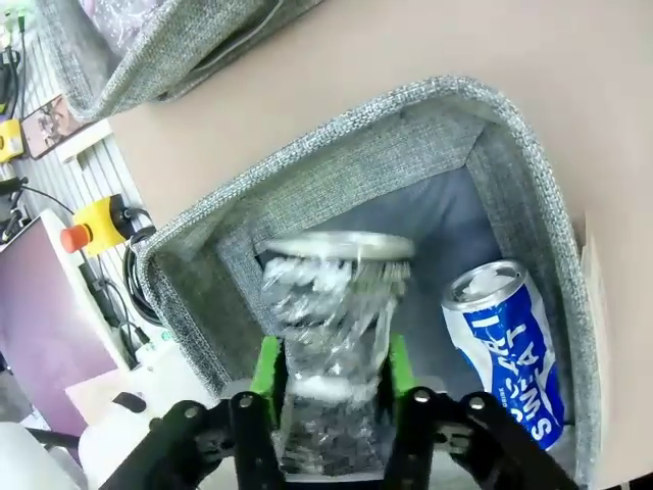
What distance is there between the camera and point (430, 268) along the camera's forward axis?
225 mm

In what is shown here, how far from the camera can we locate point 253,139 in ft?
0.796

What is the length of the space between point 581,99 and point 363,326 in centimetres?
17.7

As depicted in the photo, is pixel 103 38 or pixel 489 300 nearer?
pixel 489 300

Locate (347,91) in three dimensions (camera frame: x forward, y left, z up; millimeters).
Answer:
(209, -13, 98)

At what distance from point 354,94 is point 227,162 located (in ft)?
0.348

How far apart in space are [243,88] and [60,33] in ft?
0.512

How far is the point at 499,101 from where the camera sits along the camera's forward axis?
0.109m

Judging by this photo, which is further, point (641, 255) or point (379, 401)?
point (641, 255)

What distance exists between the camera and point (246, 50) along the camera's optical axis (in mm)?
218

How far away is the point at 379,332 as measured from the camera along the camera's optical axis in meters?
0.126

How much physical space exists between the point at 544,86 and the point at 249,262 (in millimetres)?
231

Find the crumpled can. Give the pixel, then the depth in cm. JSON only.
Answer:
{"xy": [329, 302], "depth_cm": 12.3}

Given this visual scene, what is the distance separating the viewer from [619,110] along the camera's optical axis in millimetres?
153

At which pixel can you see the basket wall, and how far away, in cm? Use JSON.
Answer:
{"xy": [337, 174], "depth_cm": 21.9}

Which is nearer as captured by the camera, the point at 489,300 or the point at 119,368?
the point at 489,300

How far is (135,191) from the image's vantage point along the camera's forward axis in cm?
47.9

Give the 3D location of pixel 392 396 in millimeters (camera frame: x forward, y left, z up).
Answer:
(111, -21, -46)

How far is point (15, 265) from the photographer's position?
552mm
